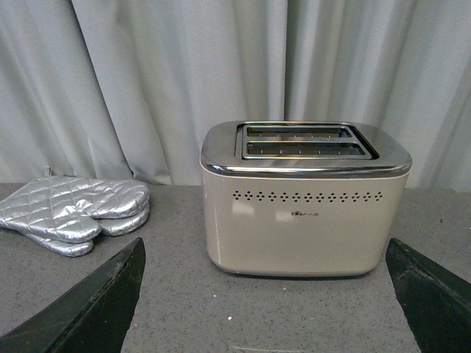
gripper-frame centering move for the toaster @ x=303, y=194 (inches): 3 to the right / 4 down
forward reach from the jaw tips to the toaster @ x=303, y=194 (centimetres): 20
